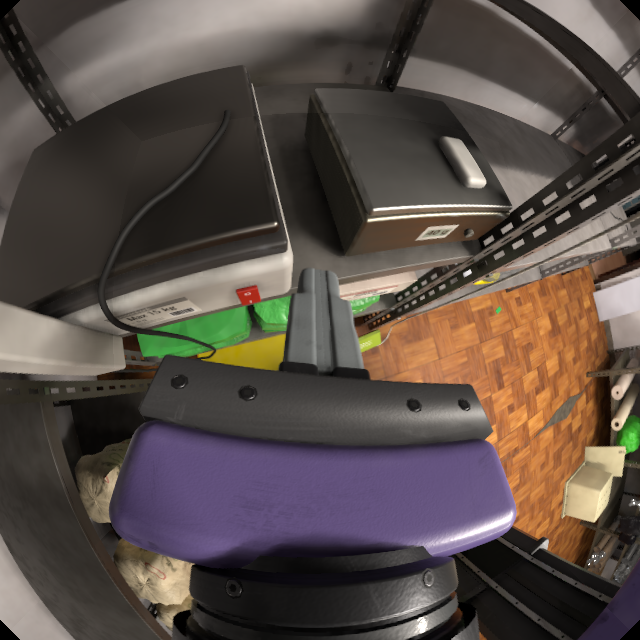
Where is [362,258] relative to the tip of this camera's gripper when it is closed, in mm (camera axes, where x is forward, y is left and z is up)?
(210, -63, 70)

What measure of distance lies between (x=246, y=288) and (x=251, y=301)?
2.8cm

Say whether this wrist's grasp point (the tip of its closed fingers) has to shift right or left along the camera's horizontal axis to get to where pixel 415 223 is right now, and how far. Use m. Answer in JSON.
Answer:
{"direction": "right", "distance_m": 0.115}

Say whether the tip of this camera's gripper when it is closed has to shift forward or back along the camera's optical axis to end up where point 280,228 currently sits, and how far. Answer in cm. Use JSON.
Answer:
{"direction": "forward", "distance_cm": 5.7}

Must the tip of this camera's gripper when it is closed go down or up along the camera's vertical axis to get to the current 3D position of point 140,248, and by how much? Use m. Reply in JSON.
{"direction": "up", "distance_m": 0.041}

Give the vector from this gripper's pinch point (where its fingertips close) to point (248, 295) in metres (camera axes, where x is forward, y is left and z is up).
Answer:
(0.107, 0.070, 0.008)

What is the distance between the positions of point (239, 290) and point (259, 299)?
3.3 cm

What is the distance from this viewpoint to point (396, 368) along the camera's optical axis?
3.702 feet

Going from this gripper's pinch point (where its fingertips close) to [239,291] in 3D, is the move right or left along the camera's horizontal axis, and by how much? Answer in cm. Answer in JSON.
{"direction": "left", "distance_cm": 7.6}

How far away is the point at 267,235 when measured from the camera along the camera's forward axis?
0.680 ft

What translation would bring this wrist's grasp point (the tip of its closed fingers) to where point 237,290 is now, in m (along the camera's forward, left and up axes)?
(0.095, 0.078, 0.012)

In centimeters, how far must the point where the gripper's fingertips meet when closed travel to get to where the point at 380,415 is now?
10.1

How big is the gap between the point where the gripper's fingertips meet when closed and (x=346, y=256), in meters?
0.223

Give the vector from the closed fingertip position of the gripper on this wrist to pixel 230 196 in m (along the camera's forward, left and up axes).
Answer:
(0.041, 0.071, 0.085)

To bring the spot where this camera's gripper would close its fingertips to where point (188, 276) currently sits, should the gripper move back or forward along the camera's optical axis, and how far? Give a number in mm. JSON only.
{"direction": "forward", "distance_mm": 60}

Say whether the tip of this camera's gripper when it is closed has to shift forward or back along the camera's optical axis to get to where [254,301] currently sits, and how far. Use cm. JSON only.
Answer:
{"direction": "forward", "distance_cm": 12.6}

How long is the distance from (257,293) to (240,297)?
0.059ft

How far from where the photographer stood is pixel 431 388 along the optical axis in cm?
7.1

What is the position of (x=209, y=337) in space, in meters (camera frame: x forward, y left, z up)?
(0.577, 0.257, -0.041)

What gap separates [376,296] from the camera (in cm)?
65.1
